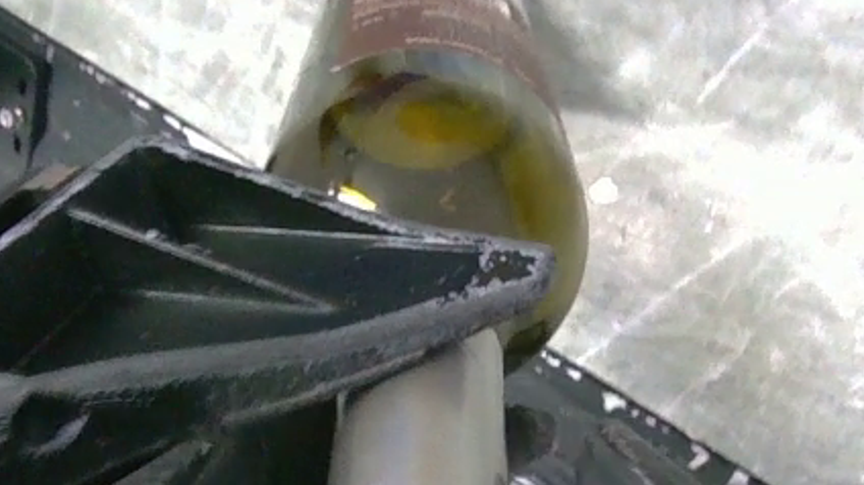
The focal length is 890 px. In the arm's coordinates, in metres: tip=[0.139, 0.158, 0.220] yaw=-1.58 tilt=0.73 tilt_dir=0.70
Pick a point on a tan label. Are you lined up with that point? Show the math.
Tan label: at (418, 5)
Spot straight below the gripper: (736, 202)
Offset right in the picture ≈ -0.055 m
Offset up in the picture ≈ 0.069 m
Picture right, in the arm's axes = (cos(yaw), sin(yaw)) = (cos(-1.58), sin(-1.58)) = (-0.009, -1.000)
Picture up, in the arm's axes = (-sin(yaw), cos(yaw)) = (1.000, -0.009)
Move = offset right × picture right + offset up × picture up = -0.055 × (-0.009, -1.000) + 0.069 × (1.000, -0.009) = (0.069, 0.054) m
Goal = tip + move = (0.139, 0.158) + (0.069, 0.054) = (0.208, 0.212) m
Distance to move = √(0.069² + 0.054²) = 0.088 m
Lined up (within 0.02 m)? 0.088 ≥ 0.02, so no
